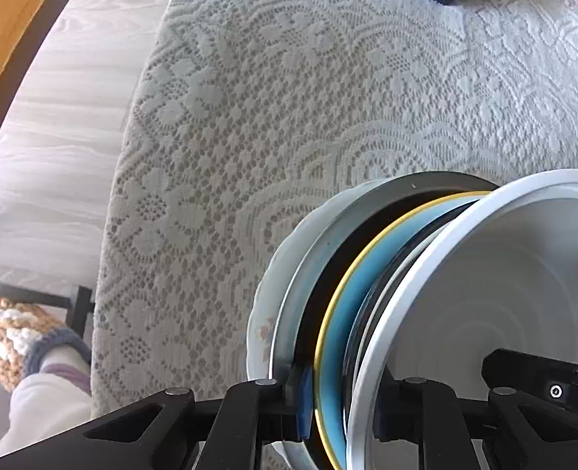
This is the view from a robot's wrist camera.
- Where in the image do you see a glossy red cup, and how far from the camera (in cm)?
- This image doesn't seem to have a glossy red cup in it.
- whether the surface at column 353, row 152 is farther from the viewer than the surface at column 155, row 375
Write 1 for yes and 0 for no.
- 1
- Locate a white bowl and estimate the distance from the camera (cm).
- column 543, row 280, 13 cm
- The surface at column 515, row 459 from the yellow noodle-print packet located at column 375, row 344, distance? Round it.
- This image doesn't seem to have a yellow noodle-print packet in it.
